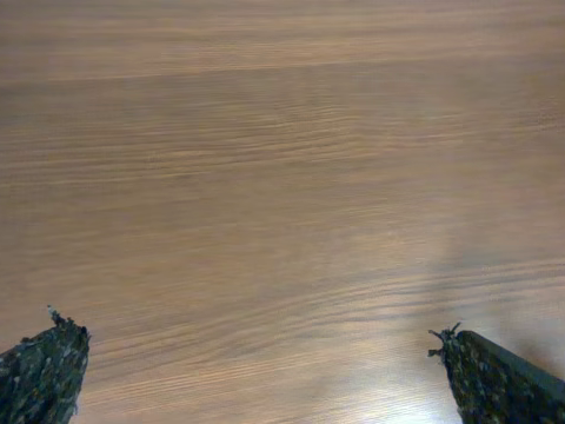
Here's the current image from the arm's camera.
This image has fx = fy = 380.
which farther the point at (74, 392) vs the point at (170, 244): The point at (170, 244).
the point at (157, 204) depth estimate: 35cm.
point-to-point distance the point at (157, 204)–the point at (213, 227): 6cm.
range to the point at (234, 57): 40cm.
